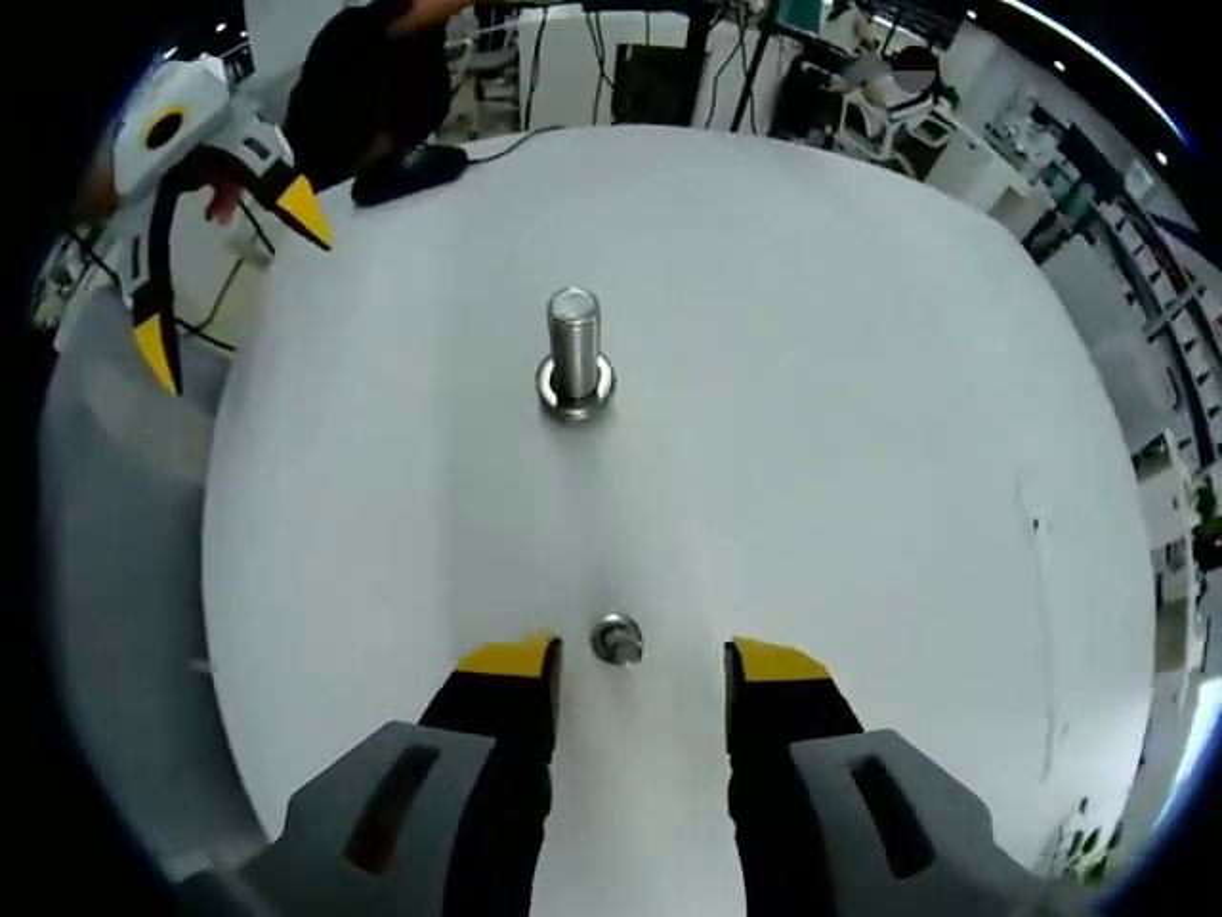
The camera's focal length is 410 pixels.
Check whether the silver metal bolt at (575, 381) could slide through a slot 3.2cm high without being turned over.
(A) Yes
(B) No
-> B
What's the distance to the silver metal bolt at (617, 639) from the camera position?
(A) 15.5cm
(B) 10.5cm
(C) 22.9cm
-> A
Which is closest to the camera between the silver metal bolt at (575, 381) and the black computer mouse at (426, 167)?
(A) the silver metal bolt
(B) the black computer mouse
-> A
